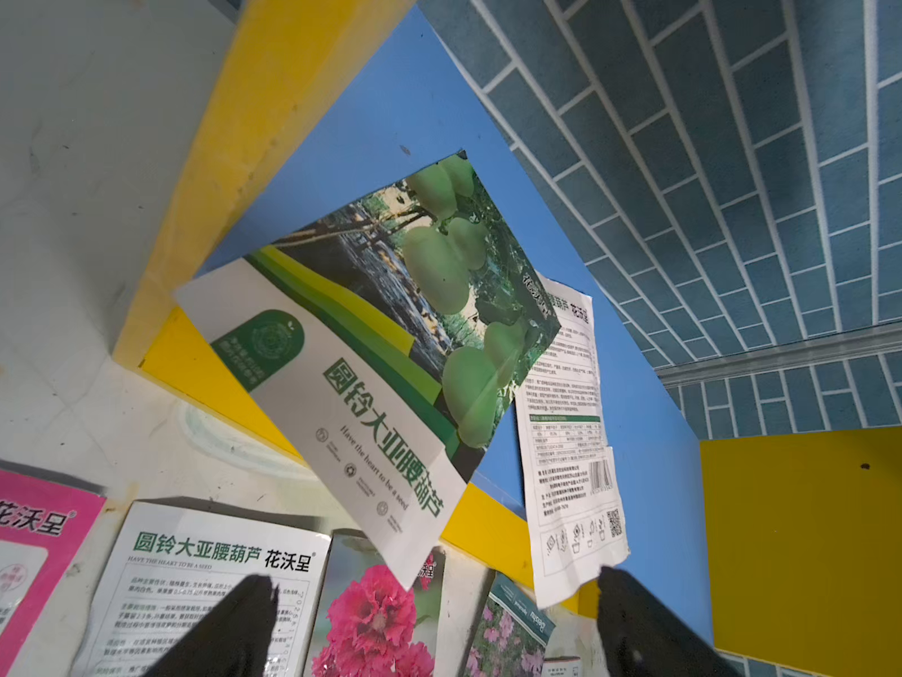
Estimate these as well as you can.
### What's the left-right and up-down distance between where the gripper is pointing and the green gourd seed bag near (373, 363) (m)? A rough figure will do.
Left: 0.02m, up: 0.03m

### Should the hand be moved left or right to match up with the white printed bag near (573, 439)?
Right

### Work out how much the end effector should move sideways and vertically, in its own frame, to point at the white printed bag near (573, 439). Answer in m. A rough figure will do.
Right: 0.09m, down: 0.06m

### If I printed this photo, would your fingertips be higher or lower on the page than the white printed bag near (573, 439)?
Lower

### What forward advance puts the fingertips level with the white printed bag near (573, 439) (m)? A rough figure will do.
About 0.13m

